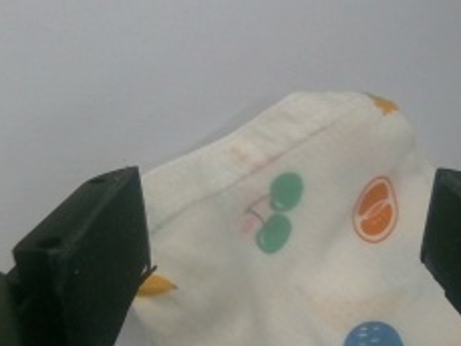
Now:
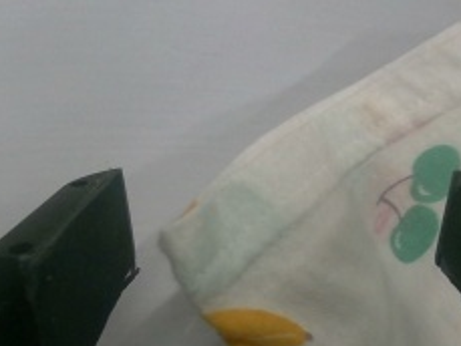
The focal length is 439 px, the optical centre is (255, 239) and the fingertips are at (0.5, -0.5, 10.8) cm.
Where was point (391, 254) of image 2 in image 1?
[256, 247]
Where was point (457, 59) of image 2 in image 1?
[292, 116]
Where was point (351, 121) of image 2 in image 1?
[223, 159]
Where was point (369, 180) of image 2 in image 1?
[237, 197]
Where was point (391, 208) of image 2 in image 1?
[256, 216]
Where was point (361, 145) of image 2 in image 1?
[230, 175]
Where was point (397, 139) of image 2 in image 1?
[258, 170]
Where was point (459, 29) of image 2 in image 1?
[292, 97]
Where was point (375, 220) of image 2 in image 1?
[243, 224]
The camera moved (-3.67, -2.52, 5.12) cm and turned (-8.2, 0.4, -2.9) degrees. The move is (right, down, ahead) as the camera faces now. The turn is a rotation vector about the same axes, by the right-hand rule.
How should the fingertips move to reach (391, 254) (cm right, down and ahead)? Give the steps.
In image 1: (256, 247)
Lens distortion: small
Corrected for the turn = (256, 247) rotated by (8.2, -0.4, 2.9) degrees = (254, 184)
Parallax in x = 254 - 391 = -137 px
Pixels from centre = 254 - 255 = -1 px
Depth = (focal length * move right - pixels from centre * move ahead) / parallax = (439 * (-3.67) - (-1) * 5.12) / (-137) = (-1611.13 - (-5.12)) / (-137) = -1606.01 / (-137) = 11.7 cm
Right of the camera = (x - centre x) * depth / focal length = (391 - 255) * 11.7 / 439 = 3.6 cm
Down from the camera = (y - centre y) * depth / focal length = (254 - 239) * 11.7 / 439 = 0.4 cm
Offset = (right, down, depth) - fingertips = (3.6, 0.4, 11.7) - (0.5, -0.5, 10.8) = (3.1, 0.9, 0.9) cm
If I closed now, would that point be between the fingertips? maybe
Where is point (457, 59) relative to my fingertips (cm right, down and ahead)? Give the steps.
In image 1: (292, 116)
Lens distortion: small
Corrected for the turn = (292, 116) rotated by (8.2, -0.4, 2.9) degrees = (299, 47)
Parallax in x = 299 - 457 = -158 px
Pixels from centre = 299 - 255 = 44 px
Depth = (focal length * move right - pixels from centre * move ahead) / parallax = (439 * (-3.67) - 44 * 5.12) / (-158) = (-1611.13 - 225.28) / (-158) = -1836.41 / (-158) = 11.6 cm
Right of the camera = (x - centre x) * depth / focal length = (457 - 255) * 11.6 / 439 = 5.3 cm
Down from the camera = (y - centre y) * depth / focal length = (59 - 239) * 11.6 / 439 = -4.8 cm
Offset = (right, down, depth) - fingertips = (5.3, -4.8, 11.6) - (0.5, -0.5, 10.8) = (4.8, -4.3, 0.8) cm
If I closed now, would that point be between the fingertips? no
